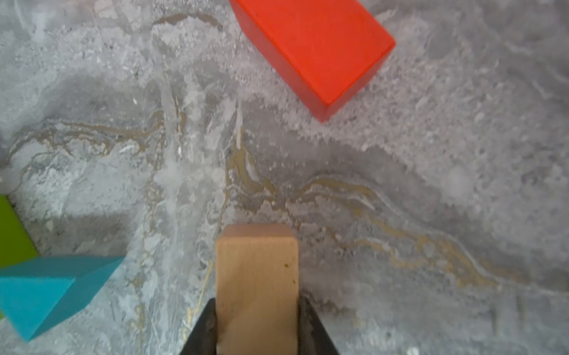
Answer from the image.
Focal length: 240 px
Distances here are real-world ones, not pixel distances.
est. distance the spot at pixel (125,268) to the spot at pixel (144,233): 0.8 inches
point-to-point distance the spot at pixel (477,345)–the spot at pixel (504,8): 5.2 inches
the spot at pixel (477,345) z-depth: 4.3 inches
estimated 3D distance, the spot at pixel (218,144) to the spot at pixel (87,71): 3.6 inches
